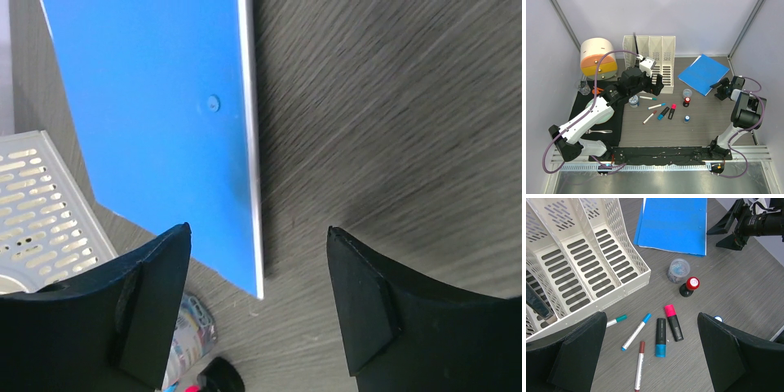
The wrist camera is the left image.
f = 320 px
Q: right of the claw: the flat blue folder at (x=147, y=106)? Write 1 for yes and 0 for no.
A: 0
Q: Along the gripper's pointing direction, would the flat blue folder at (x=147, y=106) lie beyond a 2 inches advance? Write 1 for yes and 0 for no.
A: 1
